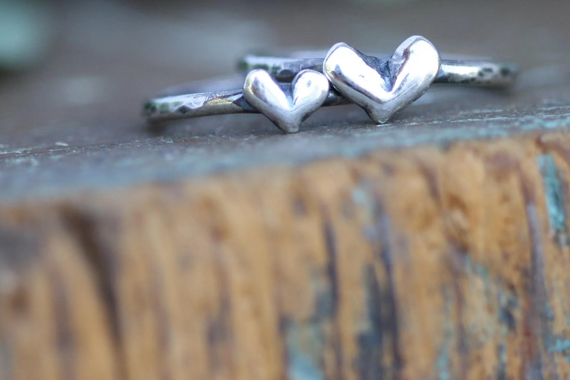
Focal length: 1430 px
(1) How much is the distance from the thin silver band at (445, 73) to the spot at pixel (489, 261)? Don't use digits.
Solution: two centimetres
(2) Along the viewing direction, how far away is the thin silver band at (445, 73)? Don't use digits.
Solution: ten centimetres
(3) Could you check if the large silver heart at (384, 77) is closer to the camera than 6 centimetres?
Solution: nope
